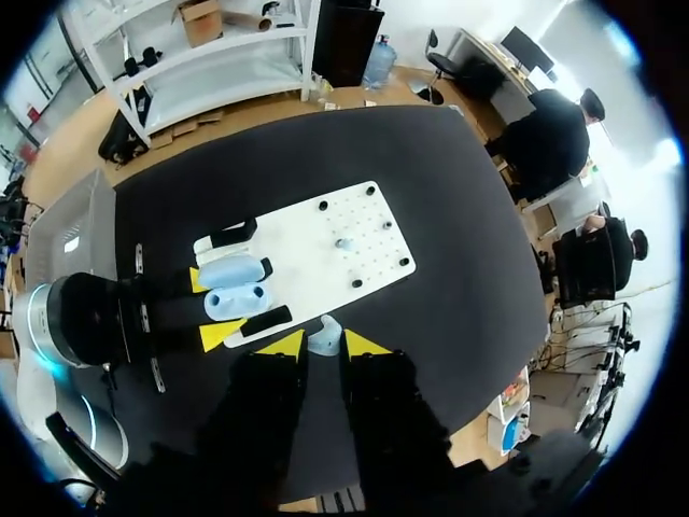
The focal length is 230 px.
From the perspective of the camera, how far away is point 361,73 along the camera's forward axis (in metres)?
1.29

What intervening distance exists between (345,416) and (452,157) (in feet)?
1.73

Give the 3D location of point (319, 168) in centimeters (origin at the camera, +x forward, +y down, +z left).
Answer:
(35.1, -13.4, 1.9)

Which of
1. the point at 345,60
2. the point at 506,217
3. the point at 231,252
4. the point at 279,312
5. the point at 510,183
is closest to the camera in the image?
the point at 279,312

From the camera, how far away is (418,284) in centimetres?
33.2

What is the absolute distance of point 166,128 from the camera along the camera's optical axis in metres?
1.07

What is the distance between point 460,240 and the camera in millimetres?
366

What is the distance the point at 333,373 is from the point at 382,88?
1.93 m

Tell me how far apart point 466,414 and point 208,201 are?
0.59 metres

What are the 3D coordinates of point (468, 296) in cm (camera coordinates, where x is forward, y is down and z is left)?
(34.4, 8.0, -24.2)

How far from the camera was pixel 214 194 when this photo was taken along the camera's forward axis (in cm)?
31.4

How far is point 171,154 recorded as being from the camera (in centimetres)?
107.6

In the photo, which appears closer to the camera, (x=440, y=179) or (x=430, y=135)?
(x=440, y=179)

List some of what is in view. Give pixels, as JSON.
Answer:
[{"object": "open earbud case", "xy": [238, 284]}]

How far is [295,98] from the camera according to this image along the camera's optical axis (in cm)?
130.9

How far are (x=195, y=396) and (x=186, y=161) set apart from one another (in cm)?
38.5

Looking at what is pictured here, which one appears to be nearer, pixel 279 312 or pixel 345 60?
pixel 279 312

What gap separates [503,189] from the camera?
0.43 m
